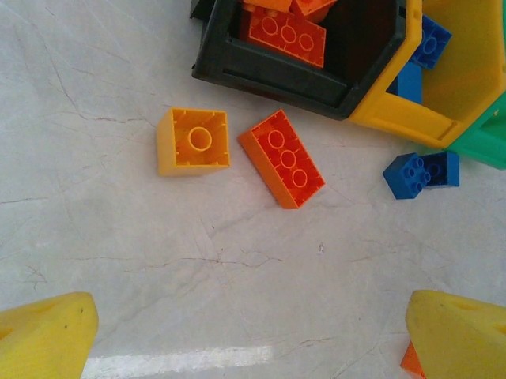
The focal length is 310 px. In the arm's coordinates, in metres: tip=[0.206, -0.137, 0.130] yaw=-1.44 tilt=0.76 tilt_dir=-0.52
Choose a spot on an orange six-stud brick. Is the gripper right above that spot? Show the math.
Orange six-stud brick: at (282, 158)
Going straight down, the gripper lands at: (159, 268)
Error right in the picture ≈ 0.081 m
Error up in the picture ≈ 0.074 m
Picture right, in the arm's axes = (cos(yaw), sin(yaw)) = (cos(-1.44), sin(-1.44)) = (0.130, -0.991)
Picture up, in the arm's axes = (-sin(yaw), cos(yaw)) = (0.991, 0.130)
Move = error right × picture right + error up × picture up = 0.081 × (0.130, -0.991) + 0.074 × (0.991, 0.130) = (0.084, -0.071) m
New position = tip + move = (0.206, -0.137) + (0.084, -0.071) = (0.290, -0.208) m
Distance to move = √(0.084² + (-0.071)²) = 0.110 m
Lined up (within 0.02 m)? 0.110 ≥ 0.02, so no
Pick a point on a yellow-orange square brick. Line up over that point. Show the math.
Yellow-orange square brick: at (194, 141)
Going straight down, the gripper lands at: (159, 268)
Error right in the picture ≈ 0.009 m
Error up in the picture ≈ 0.073 m
Picture right, in the arm's axes = (cos(yaw), sin(yaw)) = (cos(-1.44), sin(-1.44)) = (0.130, -0.991)
Picture up, in the arm's axes = (-sin(yaw), cos(yaw)) = (0.991, 0.130)
Move = error right × picture right + error up × picture up = 0.009 × (0.130, -0.991) + 0.073 × (0.991, 0.130) = (0.074, 0.001) m
New position = tip + move = (0.206, -0.137) + (0.074, 0.001) = (0.280, -0.136) m
Distance to move = √(0.074² + 0.001²) = 0.074 m
Lined up to begin with (within 0.02 m)? 0.074 ≥ 0.02, so no
